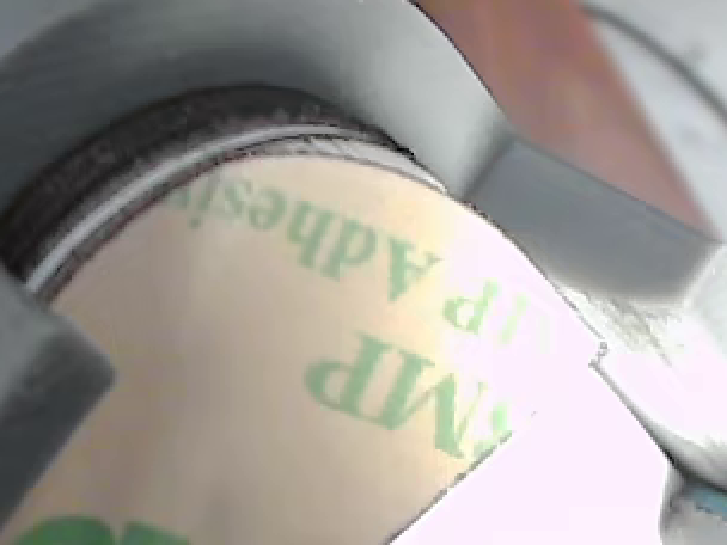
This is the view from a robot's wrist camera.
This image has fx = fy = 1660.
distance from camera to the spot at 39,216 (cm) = 10
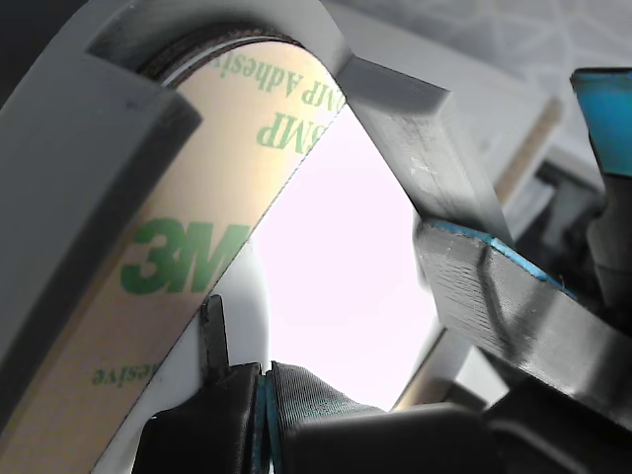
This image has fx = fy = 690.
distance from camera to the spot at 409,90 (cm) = 11
